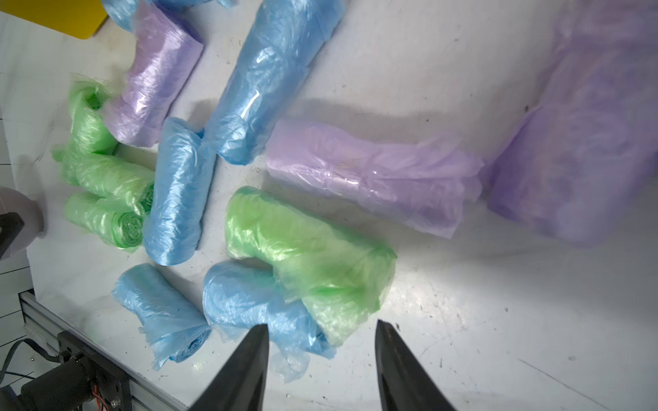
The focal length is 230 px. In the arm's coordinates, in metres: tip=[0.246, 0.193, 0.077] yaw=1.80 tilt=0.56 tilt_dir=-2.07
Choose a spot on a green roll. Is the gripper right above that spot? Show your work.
Green roll: at (310, 263)
Spot straight below the gripper: (340, 311)
Gap right in the picture ~ -0.018 m
Gap up in the picture ~ 0.021 m
Picture right, in the arm's axes = (cos(yaw), sin(yaw)) = (cos(1.80), sin(1.80)) = (-0.227, 0.974)
Picture up, in the arm's axes = (-sin(yaw), cos(yaw)) = (-0.974, -0.227)
Move = gap right * picture right + gap up * picture up = -0.018 * (-0.227, 0.974) + 0.021 * (-0.974, -0.227) = (-0.016, -0.022) m
Goal = tip + move = (0.246, 0.193) + (-0.016, -0.022) = (0.230, 0.171) m
Distance to move = sqrt((-0.016)**2 + (-0.022)**2) = 0.027 m
Lined up (within 0.02 m)? 0.027 >= 0.02, so no
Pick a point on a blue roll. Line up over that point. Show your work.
Blue roll: at (249, 303)
Spot straight below the gripper: (340, 311)
Gap right in the picture ~ -0.066 m
Gap up in the picture ~ -0.014 m, ignoring height (the point only appears above the landing spot because of the viewpoint)
Picture right, in the arm's axes = (cos(yaw), sin(yaw)) = (cos(1.80), sin(1.80)) = (-0.227, 0.974)
Picture up, in the arm's axes = (-sin(yaw), cos(yaw)) = (-0.974, -0.227)
Move = gap right * picture right + gap up * picture up = -0.066 * (-0.227, 0.974) + (-0.014) * (-0.974, -0.227) = (0.029, -0.061) m
Goal = tip + move = (0.246, 0.193) + (0.029, -0.061) = (0.275, 0.132) m
Distance to move = sqrt(0.029**2 + (-0.061)**2) = 0.068 m
Lined up before the move (within 0.02 m)? 0.068 >= 0.02, so no
